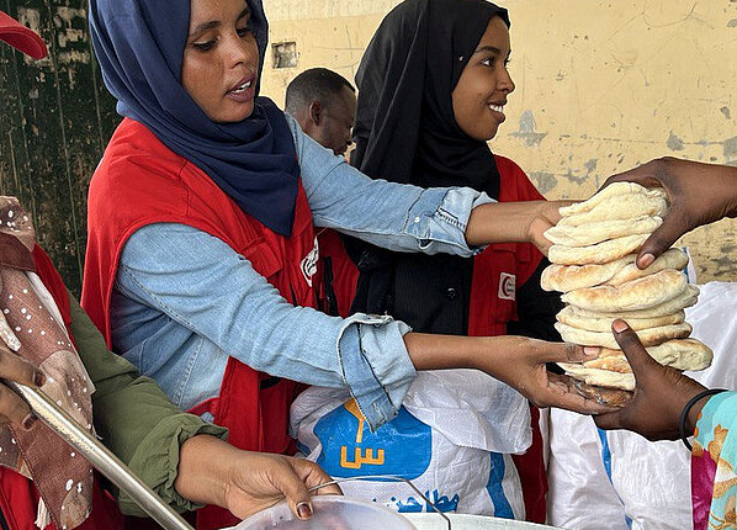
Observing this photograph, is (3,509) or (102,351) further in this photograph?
(102,351)

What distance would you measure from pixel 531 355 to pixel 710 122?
2.26 meters

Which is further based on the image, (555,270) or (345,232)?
(345,232)

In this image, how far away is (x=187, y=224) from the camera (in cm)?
150

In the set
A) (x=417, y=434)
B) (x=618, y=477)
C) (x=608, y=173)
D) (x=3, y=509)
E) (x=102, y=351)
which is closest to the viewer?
(x=3, y=509)

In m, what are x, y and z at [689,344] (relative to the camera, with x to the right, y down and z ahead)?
(0.52, 0.13, 1.42)

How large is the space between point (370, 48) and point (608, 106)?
4.96 feet

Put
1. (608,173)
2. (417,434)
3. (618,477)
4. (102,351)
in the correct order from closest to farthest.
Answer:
(102,351), (417,434), (618,477), (608,173)

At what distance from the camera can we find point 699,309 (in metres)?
2.67

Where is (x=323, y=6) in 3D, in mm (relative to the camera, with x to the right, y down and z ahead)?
(-210, -1183, 3973)

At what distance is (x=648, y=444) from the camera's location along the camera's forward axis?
2445mm

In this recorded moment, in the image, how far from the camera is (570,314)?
149 cm

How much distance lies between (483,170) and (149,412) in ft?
4.03

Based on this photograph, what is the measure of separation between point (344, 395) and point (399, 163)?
0.73m

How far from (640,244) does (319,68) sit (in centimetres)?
266

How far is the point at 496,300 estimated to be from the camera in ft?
6.91

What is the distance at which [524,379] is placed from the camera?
5.13ft

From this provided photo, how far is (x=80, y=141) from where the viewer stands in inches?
221

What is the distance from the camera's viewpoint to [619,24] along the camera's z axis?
3.49 m

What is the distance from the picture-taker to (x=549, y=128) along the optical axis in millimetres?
3689

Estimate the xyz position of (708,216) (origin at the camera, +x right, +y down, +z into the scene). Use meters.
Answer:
(0.59, -0.08, 1.53)

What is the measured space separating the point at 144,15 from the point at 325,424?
861 millimetres
